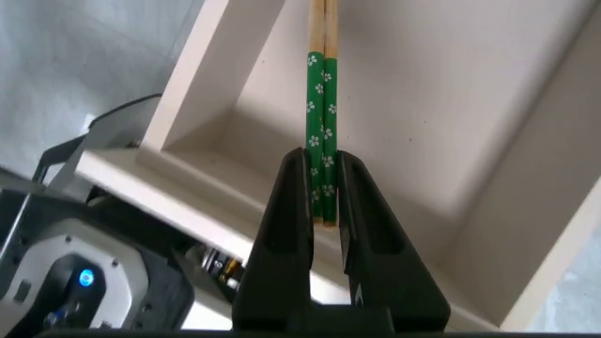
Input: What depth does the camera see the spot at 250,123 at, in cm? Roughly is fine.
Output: I'd say 40 cm.
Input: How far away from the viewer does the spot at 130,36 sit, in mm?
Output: Its depth is about 744 mm.
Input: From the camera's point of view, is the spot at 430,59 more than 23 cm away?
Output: Yes.
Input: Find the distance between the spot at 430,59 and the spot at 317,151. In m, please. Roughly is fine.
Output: About 0.30 m.
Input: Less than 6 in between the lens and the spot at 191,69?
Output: No.
